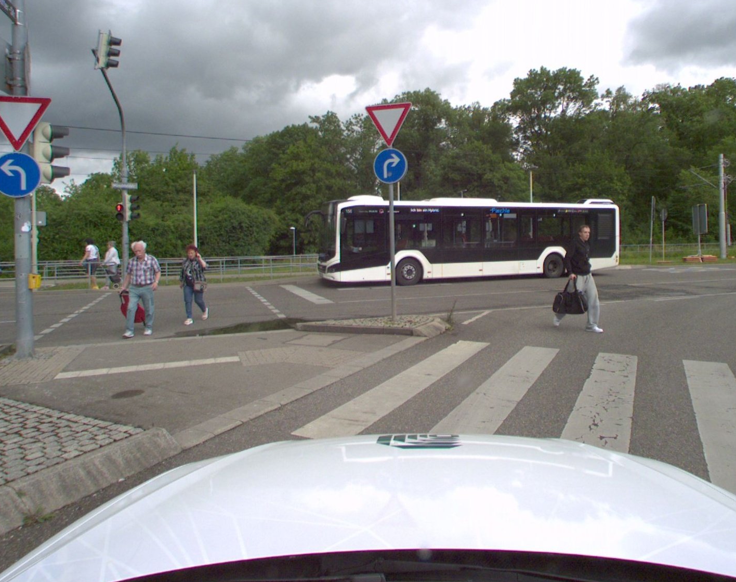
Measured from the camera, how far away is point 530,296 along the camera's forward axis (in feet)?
42.1

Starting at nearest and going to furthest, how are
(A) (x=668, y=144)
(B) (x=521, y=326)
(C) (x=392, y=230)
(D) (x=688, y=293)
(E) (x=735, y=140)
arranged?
(B) (x=521, y=326), (D) (x=688, y=293), (C) (x=392, y=230), (E) (x=735, y=140), (A) (x=668, y=144)

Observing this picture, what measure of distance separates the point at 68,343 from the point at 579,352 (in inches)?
305

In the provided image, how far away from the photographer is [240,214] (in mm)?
38809

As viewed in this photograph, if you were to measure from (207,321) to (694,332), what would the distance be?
889 centimetres

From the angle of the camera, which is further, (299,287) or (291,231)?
(291,231)

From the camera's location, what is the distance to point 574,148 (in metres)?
65.1

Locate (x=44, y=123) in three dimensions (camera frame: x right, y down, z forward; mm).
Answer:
(-4392, -2297, 7145)

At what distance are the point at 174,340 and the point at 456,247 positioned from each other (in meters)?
11.9

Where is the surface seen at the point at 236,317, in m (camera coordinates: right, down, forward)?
(-2.65, 0.50, 10.76)

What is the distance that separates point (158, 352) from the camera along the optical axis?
7.33 meters

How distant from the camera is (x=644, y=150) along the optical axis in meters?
58.9

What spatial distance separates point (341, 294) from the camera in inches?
581

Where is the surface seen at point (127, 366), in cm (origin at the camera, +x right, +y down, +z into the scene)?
(-292, 89, 663)

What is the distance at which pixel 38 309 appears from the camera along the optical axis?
13074 millimetres

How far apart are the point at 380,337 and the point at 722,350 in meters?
4.84

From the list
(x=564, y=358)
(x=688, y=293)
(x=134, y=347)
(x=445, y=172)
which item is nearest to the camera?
(x=564, y=358)

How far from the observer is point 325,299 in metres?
13.4

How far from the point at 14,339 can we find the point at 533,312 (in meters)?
9.29

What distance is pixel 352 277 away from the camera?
16.6m

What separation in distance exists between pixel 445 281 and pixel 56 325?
11818 millimetres

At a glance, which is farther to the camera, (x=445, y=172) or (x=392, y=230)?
(x=445, y=172)
